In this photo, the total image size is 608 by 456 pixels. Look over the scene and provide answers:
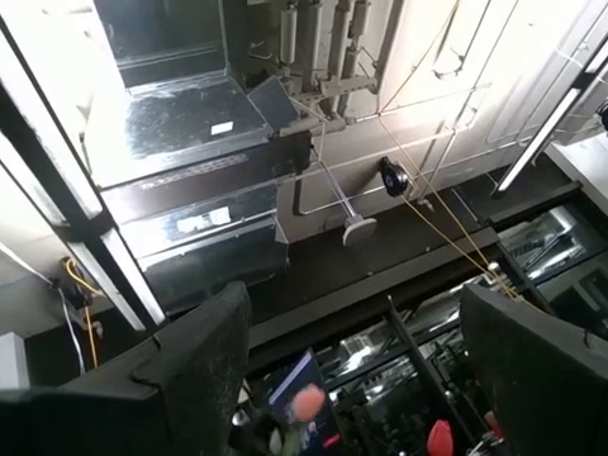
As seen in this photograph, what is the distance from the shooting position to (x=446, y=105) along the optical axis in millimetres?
3334

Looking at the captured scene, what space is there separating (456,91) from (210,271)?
2405mm

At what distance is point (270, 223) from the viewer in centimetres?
298.7

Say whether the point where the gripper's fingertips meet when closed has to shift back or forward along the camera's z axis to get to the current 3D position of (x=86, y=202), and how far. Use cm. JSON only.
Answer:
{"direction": "forward", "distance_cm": 145.5}

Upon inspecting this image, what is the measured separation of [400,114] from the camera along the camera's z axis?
10.404 feet

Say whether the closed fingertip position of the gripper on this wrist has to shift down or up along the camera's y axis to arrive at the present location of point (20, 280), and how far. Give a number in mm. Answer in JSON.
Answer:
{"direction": "down", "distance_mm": 335}

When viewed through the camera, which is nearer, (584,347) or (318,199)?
(584,347)

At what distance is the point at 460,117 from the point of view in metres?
3.540

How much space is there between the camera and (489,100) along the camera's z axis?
3.546m

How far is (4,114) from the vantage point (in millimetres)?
1147

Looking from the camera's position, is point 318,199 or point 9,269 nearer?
point 9,269

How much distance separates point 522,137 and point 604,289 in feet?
6.638

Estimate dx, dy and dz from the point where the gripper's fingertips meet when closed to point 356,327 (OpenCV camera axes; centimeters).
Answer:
(45.9, 87.1, 355.9)

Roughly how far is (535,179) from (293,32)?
4.180 metres

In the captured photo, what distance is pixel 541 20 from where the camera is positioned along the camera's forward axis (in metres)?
2.962

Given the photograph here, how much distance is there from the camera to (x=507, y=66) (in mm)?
3241

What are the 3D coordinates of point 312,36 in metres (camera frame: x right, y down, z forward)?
(0.045, -0.996, 2.125)

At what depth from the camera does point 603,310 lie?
4411 millimetres

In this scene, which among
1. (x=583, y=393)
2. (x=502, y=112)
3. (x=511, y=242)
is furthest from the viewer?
(x=511, y=242)

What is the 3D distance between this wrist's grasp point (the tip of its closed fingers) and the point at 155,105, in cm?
193.4

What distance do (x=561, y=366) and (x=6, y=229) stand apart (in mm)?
2962

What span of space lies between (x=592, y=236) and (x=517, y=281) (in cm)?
155.9

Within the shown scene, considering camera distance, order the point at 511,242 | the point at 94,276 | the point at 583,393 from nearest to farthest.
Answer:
the point at 583,393
the point at 94,276
the point at 511,242

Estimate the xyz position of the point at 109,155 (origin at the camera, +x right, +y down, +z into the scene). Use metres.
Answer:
(-0.916, -0.345, 1.977)

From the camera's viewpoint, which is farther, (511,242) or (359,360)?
(511,242)

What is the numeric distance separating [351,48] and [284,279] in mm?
2108

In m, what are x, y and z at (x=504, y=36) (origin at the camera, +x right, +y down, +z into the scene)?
(1.475, -1.411, 2.930)
